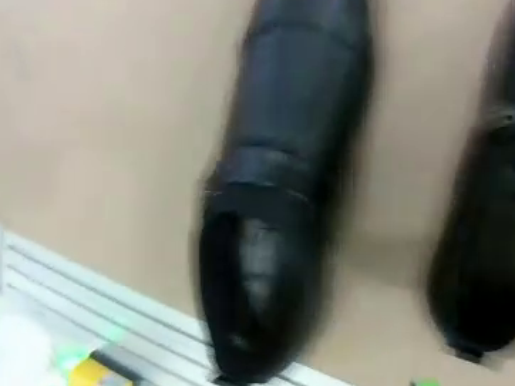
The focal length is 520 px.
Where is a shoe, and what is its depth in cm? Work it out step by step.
Position in the image: (300, 91)
Endpoints: (224, 147), (342, 174)
Span in pixels = sqrt((342 - 224)^2 + (174 - 147)^2) = 121 px
True span: about 6.5 cm
Depth = focal length * true span / span in pixels = 520 * 6.5 / 121 = 27.9 cm
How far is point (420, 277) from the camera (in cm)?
32.1
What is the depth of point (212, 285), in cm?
27.3
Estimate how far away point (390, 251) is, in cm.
32.5
